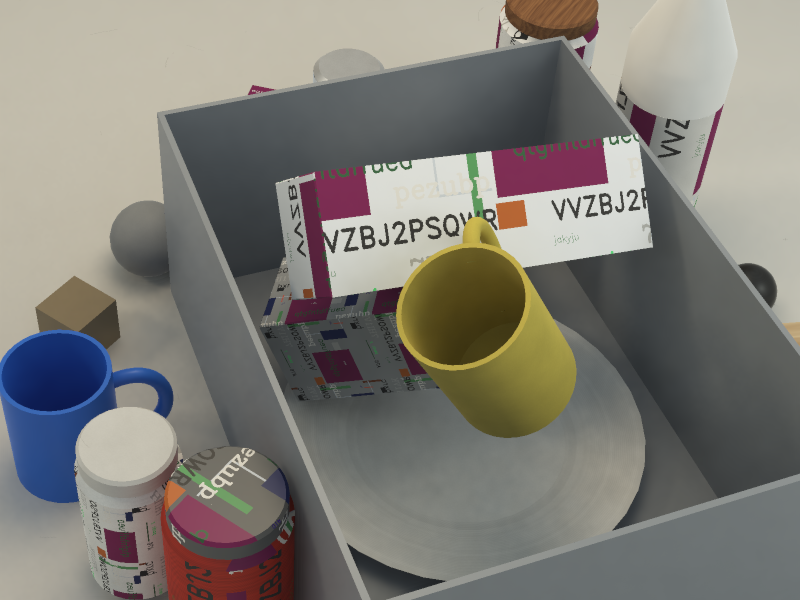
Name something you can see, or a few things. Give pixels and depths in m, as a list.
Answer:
- mug [58,385]: 0.945 m

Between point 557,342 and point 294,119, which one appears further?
point 294,119

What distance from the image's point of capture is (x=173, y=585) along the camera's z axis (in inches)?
31.61

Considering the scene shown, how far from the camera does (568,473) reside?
0.960 m

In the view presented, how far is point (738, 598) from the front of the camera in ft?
2.766

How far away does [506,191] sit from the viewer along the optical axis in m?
0.874

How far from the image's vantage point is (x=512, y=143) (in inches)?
42.68

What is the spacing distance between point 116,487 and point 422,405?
0.266 m

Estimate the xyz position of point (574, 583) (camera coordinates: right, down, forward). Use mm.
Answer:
(92, 149, 751)

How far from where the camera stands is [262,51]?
50.21 inches

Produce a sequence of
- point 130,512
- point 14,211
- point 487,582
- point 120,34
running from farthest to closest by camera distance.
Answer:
point 120,34 → point 14,211 → point 130,512 → point 487,582

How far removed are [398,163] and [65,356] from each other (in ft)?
0.850

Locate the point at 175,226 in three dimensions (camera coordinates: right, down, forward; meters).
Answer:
(-0.154, -0.050, 0.977)

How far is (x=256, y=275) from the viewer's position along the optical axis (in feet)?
3.536

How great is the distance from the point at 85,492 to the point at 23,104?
19.61 inches

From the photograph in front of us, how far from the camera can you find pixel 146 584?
34.08 inches

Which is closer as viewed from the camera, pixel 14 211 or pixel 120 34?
pixel 14 211

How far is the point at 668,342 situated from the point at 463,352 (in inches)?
6.97
